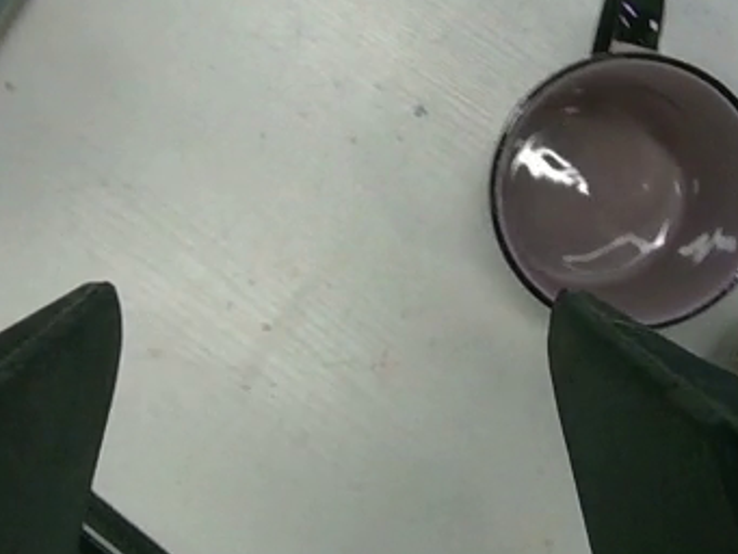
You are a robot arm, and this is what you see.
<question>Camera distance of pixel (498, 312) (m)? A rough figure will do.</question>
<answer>0.36</answer>
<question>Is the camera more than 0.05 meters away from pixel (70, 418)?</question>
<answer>yes</answer>
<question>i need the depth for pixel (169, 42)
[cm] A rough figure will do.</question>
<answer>37</answer>
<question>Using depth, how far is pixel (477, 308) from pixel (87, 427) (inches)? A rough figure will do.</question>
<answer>10</answer>
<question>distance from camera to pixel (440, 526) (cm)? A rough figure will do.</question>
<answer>37</answer>
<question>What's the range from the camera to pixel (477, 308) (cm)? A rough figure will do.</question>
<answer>36</answer>
